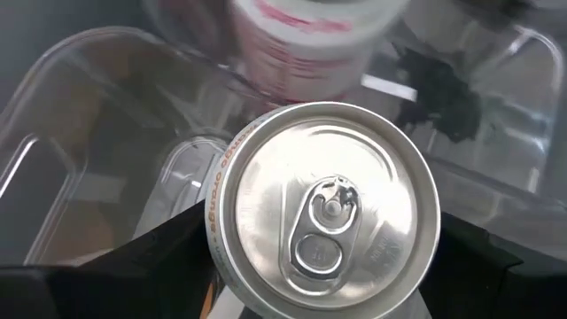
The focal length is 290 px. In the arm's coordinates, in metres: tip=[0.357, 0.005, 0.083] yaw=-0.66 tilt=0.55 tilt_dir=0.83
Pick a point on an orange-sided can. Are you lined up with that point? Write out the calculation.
Orange-sided can: at (323, 208)
Spot straight below the gripper: (312, 212)
Gap right in the picture ~ -0.004 m
Gap up in the picture ~ 0.000 m
Picture right, in the arm's axes = (cos(yaw), sin(yaw)) = (cos(-0.66), sin(-0.66)) = (0.790, -0.613)
Picture up, in the arm's axes = (-sin(yaw), cos(yaw)) = (0.613, 0.790)
Move = gap right * picture right + gap up * picture up = -0.004 * (0.790, -0.613) + 0.000 * (0.613, 0.790) = (-0.003, 0.002) m
Goal = tip + move = (0.357, 0.005) + (-0.003, 0.002) = (0.354, 0.007) m
Length of the move = sqrt((-0.003)**2 + 0.002**2) = 0.004 m
Lined up (within 0.02 m)? 0.004 < 0.02, so yes
